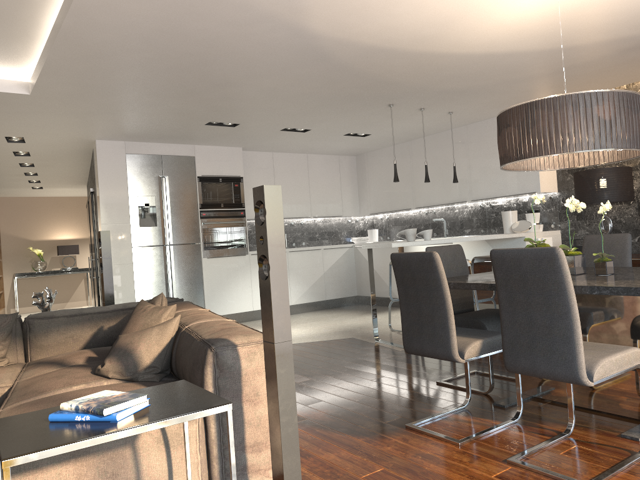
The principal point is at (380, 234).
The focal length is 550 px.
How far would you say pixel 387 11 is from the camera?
139 inches

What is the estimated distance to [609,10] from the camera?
377 cm

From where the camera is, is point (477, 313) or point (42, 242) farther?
point (42, 242)

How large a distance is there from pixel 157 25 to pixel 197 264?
14.5 ft

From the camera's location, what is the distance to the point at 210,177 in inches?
299

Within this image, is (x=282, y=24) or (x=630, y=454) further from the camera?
(x=282, y=24)

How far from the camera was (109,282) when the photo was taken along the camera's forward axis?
4.48 metres

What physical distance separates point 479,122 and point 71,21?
5028mm

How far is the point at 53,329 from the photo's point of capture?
12.4ft

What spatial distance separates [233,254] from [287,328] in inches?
234

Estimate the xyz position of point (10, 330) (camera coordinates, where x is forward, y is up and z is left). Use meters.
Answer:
(3.59, -0.62, 2.41)

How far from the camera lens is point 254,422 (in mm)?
2300

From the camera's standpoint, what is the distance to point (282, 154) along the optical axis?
8.57m

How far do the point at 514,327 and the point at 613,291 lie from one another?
477mm

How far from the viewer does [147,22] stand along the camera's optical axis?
11.3ft

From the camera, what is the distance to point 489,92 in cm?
576

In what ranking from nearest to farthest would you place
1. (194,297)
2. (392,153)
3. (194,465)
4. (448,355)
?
(194,465) → (448,355) → (194,297) → (392,153)

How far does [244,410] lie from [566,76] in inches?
177

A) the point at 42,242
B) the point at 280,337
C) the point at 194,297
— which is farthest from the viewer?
the point at 42,242

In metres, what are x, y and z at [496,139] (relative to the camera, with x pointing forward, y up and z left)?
(7.03, 1.21, -1.49)

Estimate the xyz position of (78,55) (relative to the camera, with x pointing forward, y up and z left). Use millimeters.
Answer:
(3918, 1277, 2151)

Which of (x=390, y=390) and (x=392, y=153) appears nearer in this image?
(x=390, y=390)

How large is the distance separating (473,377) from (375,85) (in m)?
2.83
